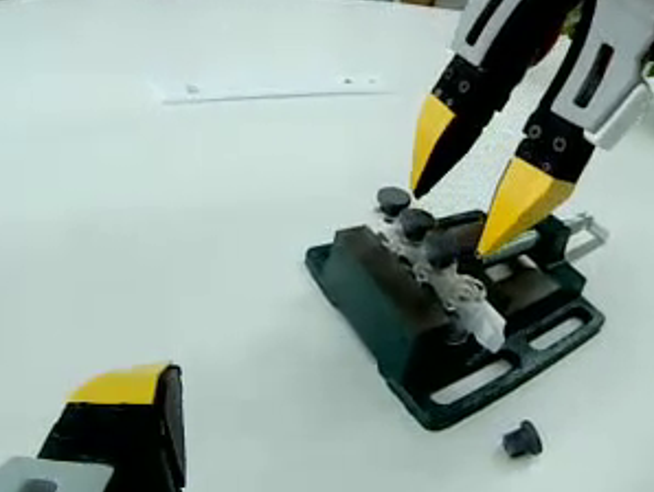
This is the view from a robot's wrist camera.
<question>Q: distance between the surface at x=400, y=51 and the surface at x=404, y=334?</question>
<answer>About 65.2 centimeters.</answer>
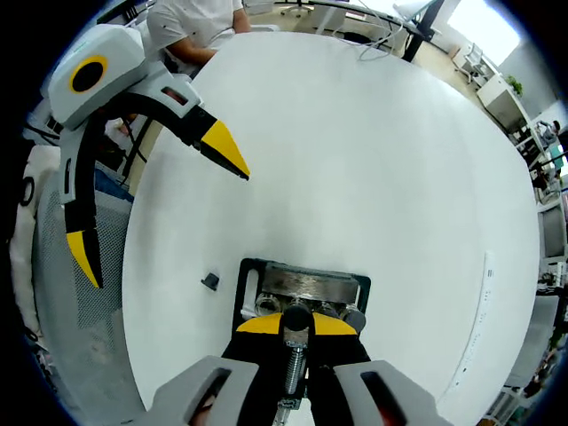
<question>Q: distance between the surface at x=324, y=327 and the surface at x=173, y=282?</question>
<answer>About 18.4 centimeters.</answer>
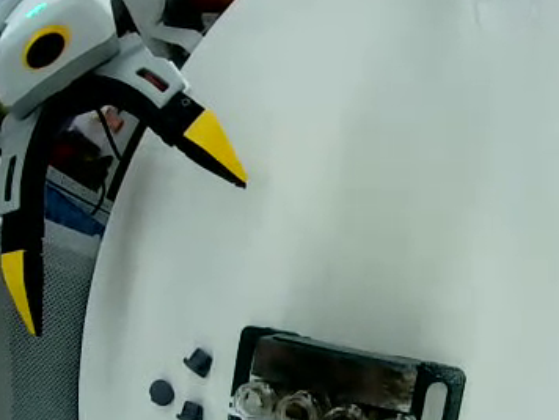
<question>Q: distance between the surface at x=377, y=260 and the surface at x=365, y=298?</question>
<answer>About 2.4 centimeters.</answer>
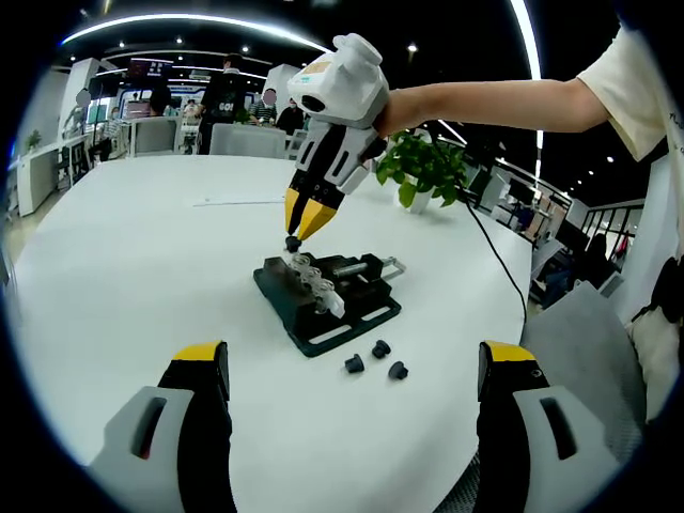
<question>Q: distance between the surface at x=211, y=119 and the surface at x=214, y=310?</question>
<answer>About 253.2 centimeters.</answer>
